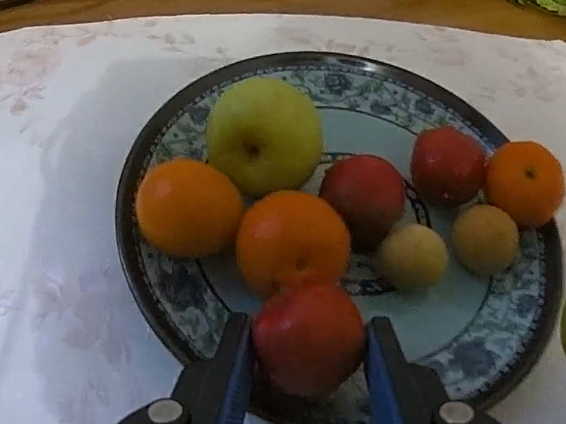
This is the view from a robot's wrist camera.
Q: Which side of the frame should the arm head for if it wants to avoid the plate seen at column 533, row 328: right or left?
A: left
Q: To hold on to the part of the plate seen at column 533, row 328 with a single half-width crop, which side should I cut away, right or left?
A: left
